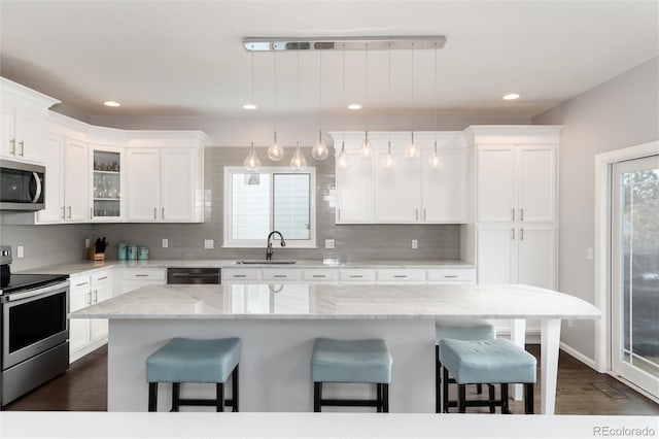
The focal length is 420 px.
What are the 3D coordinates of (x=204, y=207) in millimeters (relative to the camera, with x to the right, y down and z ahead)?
(-1569, -148, 5273)

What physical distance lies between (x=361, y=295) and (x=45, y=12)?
105 inches

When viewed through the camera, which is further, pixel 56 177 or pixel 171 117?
pixel 171 117

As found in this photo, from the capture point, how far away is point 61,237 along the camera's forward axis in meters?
4.64

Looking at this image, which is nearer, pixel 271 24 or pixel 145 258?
pixel 271 24

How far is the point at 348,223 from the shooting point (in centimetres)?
497

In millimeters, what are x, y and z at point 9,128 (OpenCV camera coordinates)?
(-2589, -738, 3406)

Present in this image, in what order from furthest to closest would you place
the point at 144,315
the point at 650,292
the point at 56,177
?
the point at 56,177
the point at 650,292
the point at 144,315

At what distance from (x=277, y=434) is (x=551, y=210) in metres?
4.61

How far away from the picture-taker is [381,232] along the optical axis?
5293mm

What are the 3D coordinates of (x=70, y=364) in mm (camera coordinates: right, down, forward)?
(-2450, 1368, 3979)

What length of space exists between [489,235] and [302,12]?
3181 mm

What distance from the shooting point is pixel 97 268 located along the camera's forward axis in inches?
170

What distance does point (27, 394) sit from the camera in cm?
333

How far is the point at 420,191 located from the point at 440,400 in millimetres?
2735

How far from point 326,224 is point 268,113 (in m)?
1.53

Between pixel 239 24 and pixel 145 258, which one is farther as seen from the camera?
pixel 145 258

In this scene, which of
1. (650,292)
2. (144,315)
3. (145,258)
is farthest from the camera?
(145,258)

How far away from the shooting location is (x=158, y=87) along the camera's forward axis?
404 centimetres

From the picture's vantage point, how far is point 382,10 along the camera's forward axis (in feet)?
8.42

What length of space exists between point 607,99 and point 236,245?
4.22 m

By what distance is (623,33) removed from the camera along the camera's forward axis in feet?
9.39

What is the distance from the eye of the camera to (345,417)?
0.86 metres
